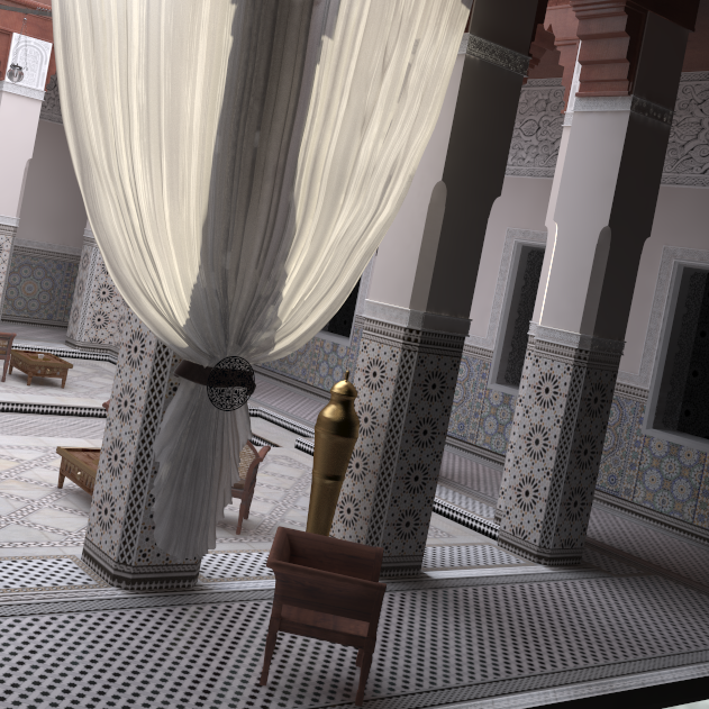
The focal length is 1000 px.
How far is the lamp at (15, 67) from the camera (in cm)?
479.5
